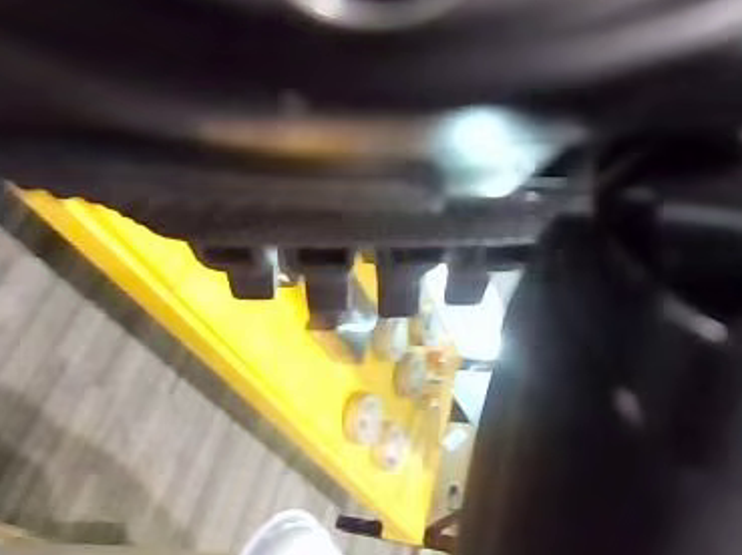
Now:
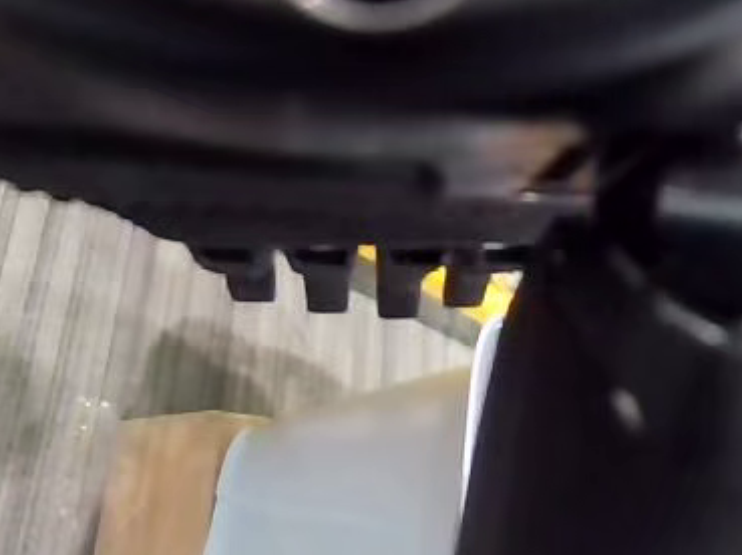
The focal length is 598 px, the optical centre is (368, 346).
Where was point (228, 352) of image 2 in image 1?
[27, 432]
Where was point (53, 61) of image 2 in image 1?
on the gripper
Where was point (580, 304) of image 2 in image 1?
on the gripper
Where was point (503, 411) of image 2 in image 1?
on the gripper
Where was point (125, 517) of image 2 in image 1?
out of view
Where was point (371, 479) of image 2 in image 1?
out of view
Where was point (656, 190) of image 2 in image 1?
on the gripper
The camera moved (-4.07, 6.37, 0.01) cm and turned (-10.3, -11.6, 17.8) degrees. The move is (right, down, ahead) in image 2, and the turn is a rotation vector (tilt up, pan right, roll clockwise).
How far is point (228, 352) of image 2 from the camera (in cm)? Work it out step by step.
Same point in image 1: (27, 432)
Lens distortion: small
Corrected for the turn = (27, 432) rotated by (10.3, 11.6, -17.8) degrees = (198, 395)
Shift in y = 395 − 352 = 43 px
Pixels from centre = 395 − 346 = 49 px
Depth = (focal length × move down − pixels from centre × move ahead) ÷ shift = (598 × 6.37 − 49 × 0.01) ÷ 43 = (3809.26 − 0.49) ÷ 43 = 3808.77 ÷ 43 = 88.6 cm
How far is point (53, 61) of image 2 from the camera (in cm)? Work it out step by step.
Same point in image 1: it moves with the camera, so can't triangulate
Depth ≈ 4.4 cm
